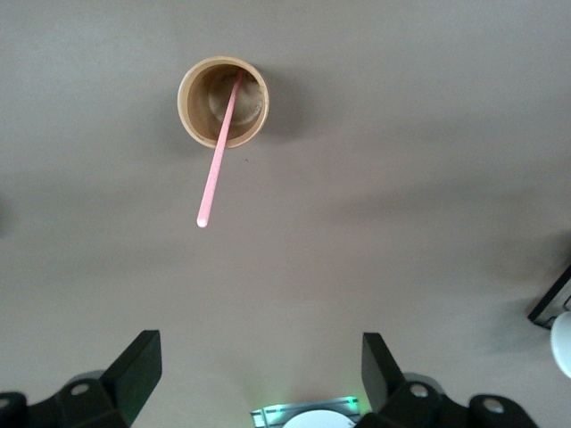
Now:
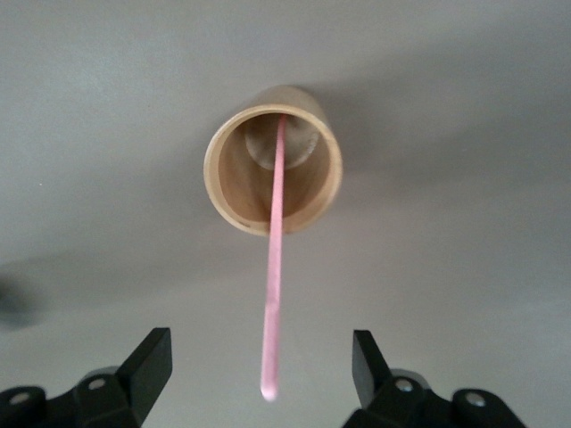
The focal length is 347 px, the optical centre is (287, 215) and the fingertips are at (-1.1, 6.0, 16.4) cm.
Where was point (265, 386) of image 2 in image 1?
[199, 219]
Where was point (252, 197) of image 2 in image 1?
[208, 130]
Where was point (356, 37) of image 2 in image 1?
[298, 36]
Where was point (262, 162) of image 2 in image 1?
[219, 116]
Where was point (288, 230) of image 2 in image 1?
[230, 146]
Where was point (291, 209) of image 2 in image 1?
[234, 136]
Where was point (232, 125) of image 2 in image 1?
[200, 66]
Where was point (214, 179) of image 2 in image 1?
[183, 103]
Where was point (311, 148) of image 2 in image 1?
[256, 111]
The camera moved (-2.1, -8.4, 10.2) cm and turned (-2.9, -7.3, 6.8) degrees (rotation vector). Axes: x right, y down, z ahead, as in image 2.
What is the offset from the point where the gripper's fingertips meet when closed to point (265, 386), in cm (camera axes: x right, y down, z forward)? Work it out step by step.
Match in image 1: (199, 219)
Lens distortion: small
Without the rotation = (199, 219) rotated by (2.9, 7.3, -6.8) degrees = (245, 209)
Shift in y = 209 - 386 = -177 px
Pixels from centre = 209 - 215 = -6 px
Depth = (focal length * move down - pixels from centre * move ahead) / shift = (347 * (-8.4) - (-6) * 10.2) / (-177) = (-2914.8 - (-61.2)) / (-177) = -2853.6 / (-177) = 16.1 cm
Right of the camera = (x - centre x) * depth / focal length = (265 - 287) * 16.1 / 347 = -1.0 cm
Down from the camera = (y - centre y) * depth / focal length = (386 - 215) * 16.1 / 347 = 7.9 cm
Offset = (right, down, depth) - fingertips = (-1.0, 7.9, 16.1) - (-1.1, 6.0, 16.4) = (0.1, 1.9, -0.3) cm
If I closed now, would that point be between the fingertips? no
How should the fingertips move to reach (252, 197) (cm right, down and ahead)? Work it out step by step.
Match in image 1: (208, 130)
Lens distortion: small
Without the rotation = (208, 130) rotated by (2.9, 7.3, -6.8) degrees = (242, 121)
Shift in y = 121 - 197 = -76 px
Pixels from centre = 121 - 215 = -94 px
Depth = (focal length * move down - pixels from centre * move ahead) / shift = (347 * (-8.4) - (-94) * 10.2) / (-76) = (-2914.8 - (-958.8)) / (-76) = -1956 / (-76) = 25.7 cm
Right of the camera = (x - centre x) * depth / focal length = (252 - 287) * 25.7 / 347 = -2.6 cm
Down from the camera = (y - centre y) * depth / focal length = (197 - 215) * 25.7 / 347 = -1.3 cm
Offset = (right, down, depth) - fingertips = (-2.6, -1.3, 25.7) - (-1.1, 6.0, 16.4) = (-1.5, -7.3, 9.3) cm
If I closed now, would that point be between the fingertips? no
